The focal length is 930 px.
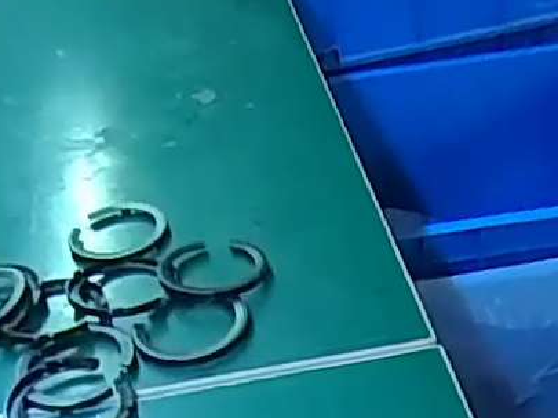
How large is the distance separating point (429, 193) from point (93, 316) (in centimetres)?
104.4

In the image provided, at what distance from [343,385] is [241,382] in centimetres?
4.1

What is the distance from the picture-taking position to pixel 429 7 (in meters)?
1.267

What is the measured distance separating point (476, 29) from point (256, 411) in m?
1.058

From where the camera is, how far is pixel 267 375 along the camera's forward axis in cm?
37.4

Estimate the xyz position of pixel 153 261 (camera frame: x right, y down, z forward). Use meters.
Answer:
(-0.061, 0.025, 0.448)

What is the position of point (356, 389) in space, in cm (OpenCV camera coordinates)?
(3.1, 7.2, 36.6)

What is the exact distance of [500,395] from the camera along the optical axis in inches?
35.96

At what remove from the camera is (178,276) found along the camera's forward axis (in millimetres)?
425

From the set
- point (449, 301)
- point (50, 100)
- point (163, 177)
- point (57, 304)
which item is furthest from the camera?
point (449, 301)

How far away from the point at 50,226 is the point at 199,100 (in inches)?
5.83

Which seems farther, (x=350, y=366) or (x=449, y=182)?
(x=449, y=182)

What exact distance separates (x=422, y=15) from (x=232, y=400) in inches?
38.80

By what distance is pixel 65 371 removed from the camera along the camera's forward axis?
1.251 feet

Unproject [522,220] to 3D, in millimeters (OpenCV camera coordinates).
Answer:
(248, 11, 949)

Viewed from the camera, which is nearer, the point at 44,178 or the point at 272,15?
the point at 44,178

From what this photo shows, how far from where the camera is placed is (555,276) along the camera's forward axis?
871mm

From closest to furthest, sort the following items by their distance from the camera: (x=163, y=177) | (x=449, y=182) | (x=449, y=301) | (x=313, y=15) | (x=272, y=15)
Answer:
1. (x=163, y=177)
2. (x=272, y=15)
3. (x=449, y=301)
4. (x=313, y=15)
5. (x=449, y=182)

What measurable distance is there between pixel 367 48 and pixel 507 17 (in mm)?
224

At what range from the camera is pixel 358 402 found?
361mm

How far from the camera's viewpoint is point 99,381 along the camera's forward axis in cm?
37.8

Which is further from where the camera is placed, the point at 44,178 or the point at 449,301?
the point at 449,301

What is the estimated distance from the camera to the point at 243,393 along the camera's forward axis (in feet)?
1.210
